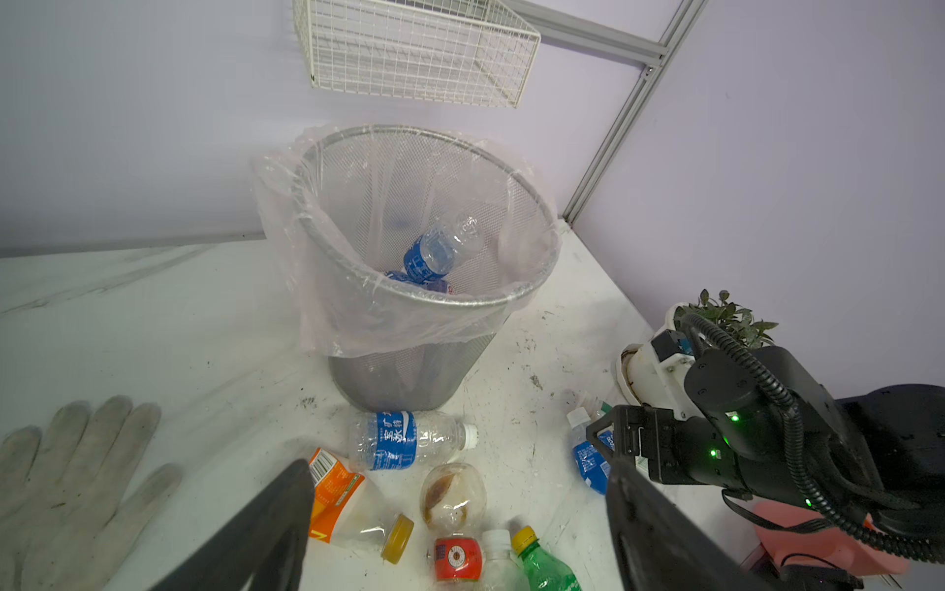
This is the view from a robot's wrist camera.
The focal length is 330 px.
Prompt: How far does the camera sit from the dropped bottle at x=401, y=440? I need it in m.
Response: Estimated at 0.386 m.

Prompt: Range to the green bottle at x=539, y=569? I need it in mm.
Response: Approximately 369 mm.

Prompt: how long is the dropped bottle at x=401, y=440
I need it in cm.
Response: Estimated 16.2 cm.

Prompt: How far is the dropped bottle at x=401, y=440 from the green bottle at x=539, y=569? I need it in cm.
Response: It's about 20.3 cm.

